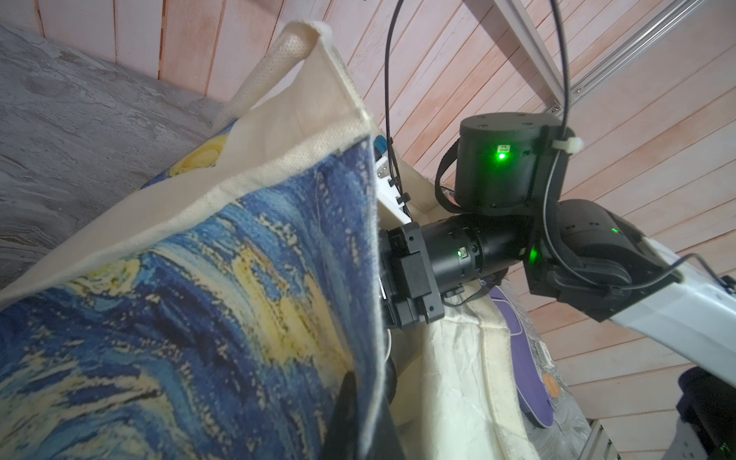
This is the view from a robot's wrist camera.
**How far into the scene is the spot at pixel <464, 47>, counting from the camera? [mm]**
Around 531 millimeters.

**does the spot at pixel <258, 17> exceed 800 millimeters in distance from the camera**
no

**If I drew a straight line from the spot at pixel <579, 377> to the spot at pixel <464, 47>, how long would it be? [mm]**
About 815 millimeters apart.

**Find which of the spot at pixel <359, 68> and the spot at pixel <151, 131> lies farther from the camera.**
The spot at pixel <359, 68> is farther.

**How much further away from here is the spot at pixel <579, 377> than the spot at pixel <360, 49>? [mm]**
Around 213 millimeters, I think.

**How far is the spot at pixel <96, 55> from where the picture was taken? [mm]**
About 358 millimeters from the camera.

